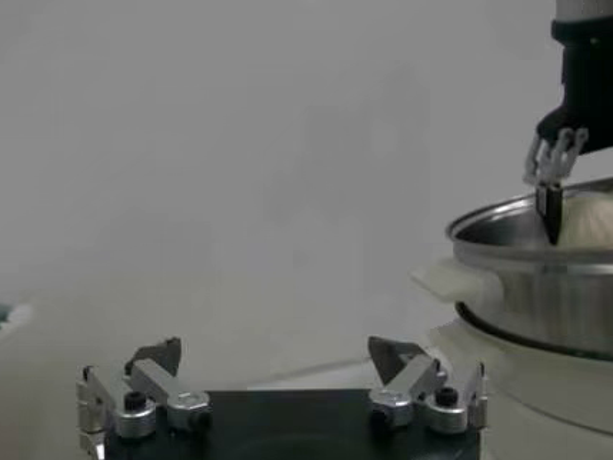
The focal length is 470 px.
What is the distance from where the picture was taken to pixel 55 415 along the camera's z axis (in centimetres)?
66.8

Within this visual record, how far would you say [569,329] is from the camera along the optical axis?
0.32 m

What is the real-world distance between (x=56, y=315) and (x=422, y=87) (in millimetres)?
611

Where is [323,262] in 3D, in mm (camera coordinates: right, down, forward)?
(23, 47, 692)

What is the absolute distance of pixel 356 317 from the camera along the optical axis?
28.10 inches

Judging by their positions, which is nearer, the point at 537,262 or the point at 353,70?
the point at 537,262

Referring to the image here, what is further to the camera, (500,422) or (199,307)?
(199,307)

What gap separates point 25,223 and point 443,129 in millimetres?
601

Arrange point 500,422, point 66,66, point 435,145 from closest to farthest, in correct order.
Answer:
point 500,422, point 66,66, point 435,145

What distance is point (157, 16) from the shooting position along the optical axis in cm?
60.3

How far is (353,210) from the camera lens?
0.69m

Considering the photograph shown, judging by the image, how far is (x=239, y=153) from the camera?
648mm

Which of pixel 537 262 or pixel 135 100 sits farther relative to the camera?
pixel 135 100

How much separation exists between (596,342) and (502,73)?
1.560 ft

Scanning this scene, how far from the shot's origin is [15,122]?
0.59 metres

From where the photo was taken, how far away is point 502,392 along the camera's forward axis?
0.39 metres

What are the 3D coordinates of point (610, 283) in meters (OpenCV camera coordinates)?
(0.179, 0.032, 0.299)

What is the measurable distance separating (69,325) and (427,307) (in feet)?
1.75

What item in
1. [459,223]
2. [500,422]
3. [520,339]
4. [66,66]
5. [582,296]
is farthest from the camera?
[66,66]

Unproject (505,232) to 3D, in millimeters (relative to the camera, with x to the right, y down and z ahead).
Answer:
(204, 2, 514)

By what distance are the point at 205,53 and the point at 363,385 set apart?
0.50 m

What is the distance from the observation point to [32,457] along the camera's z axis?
26.57 inches

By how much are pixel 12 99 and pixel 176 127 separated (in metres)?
0.22
